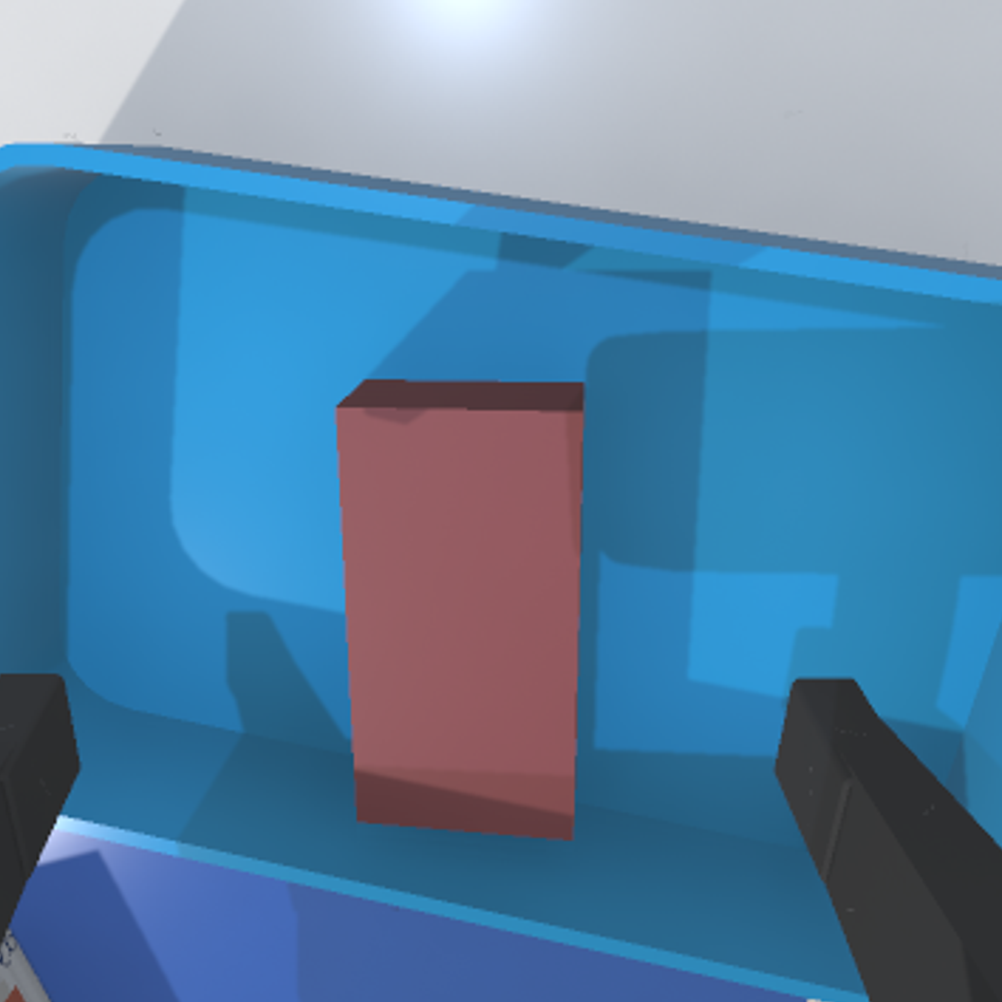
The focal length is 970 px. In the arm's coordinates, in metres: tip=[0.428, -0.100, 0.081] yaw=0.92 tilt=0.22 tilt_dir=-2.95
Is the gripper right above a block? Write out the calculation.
Block: at (462, 601)
Where the gripper would land: (463, 609)
Offset right in the image ≈ 0.000 m
Offset up in the image ≈ 0.002 m
Image right, in the arm's axes = (cos(yaw), sin(yaw)) = (cos(0.92), sin(0.92)) = (0.606, 0.796)
Image up, in the arm's axes = (-sin(yaw), cos(yaw)) = (-0.796, 0.606)
Move = offset right · image right + offset up · image up = 0.000 · (0.606, 0.796) + 0.002 · (-0.796, 0.606) = (-0.002, 0.001) m
New position = tip + move = (0.428, -0.100) + (-0.002, 0.001) = (0.426, -0.099) m
Length of the move = √((-0.002)² + 0.001²) = 0.002 m
Lined up (within 0.02 m)? 0.002 < 0.02, so yes
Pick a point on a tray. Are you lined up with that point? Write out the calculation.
Tray: at (711, 522)
Where the gripper would land: (463, 609)
Offset right in the image ≈ 0.042 m
Offset up in the image ≈ 0.011 m
Image right, in the arm's axes = (cos(yaw), sin(yaw)) = (cos(0.92), sin(0.92)) = (0.606, 0.796)
Image up, in the arm's axes = (-sin(yaw), cos(yaw)) = (-0.796, 0.606)
Move = offset right · image right + offset up · image up = 0.042 · (0.606, 0.796) + 0.011 · (-0.796, 0.606) = (0.017, 0.040) m
New position = tip + move = (0.428, -0.100) + (0.017, 0.040) = (0.445, -0.060) m
Length of the move = √(0.017² + 0.040²) = 0.043 m
Lined up (within 0.02 m)? 0.043 ≥ 0.02, so no
